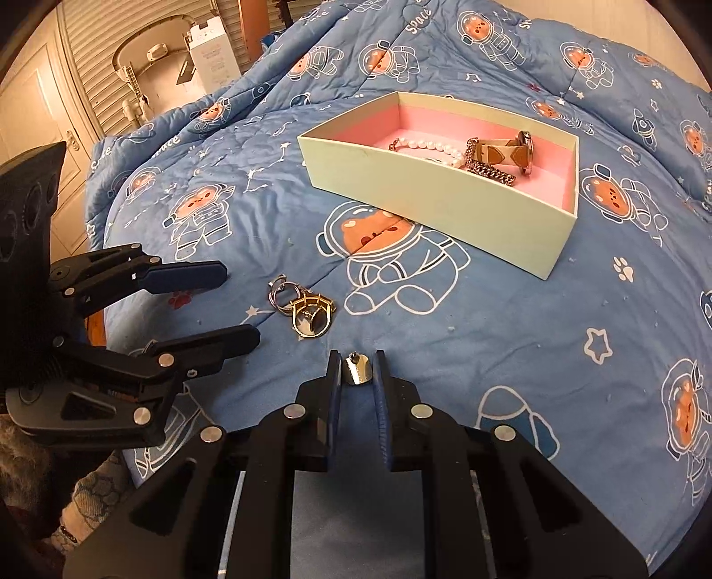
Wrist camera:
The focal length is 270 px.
Which lies at the greater depth: the small gold pendant at <356, 371> or pixel <373, 170>?

Pixel <373, 170>.

How much is the distance from the small gold pendant at <356, 371> to pixel <373, 170>? [cm]

12.3 cm.

Along the viewing direction, how far away is pixel <400, 94>? [cm]

24.1 cm.

Is pixel <354, 236> nearer to the camera than pixel <197, 315>, or the other way round?

Pixel <197, 315>.

Can you tell how far pixel <399, 181> is from the camera? [cm]

15.8 cm.

How far is pixel <547, 472> from me, looking through this camera? [cm]

4.5 cm.

How far is pixel <399, 181> located from pixel <270, 302>? [cm]

10.6 cm.

Report the depth value at pixel <270, 302>. [cm]

15.0 cm.

